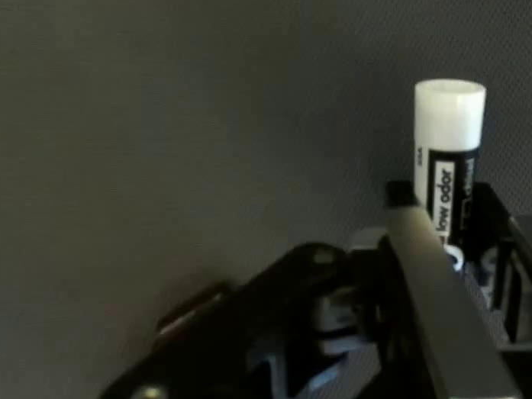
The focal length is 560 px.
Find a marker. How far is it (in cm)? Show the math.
Location: (449, 99)
Opposite edges: (413, 171), (474, 176)
Span in the image = sqrt((474 - 413)^2 + (176 - 171)^2) = 61 px
Physical span: about 1.6 cm
Distance from the camera = focal length * physical span / span in the image = 560 * 1.6 / 61 = 14.7 cm
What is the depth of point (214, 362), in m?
0.086
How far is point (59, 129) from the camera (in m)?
0.173
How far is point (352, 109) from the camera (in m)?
0.182
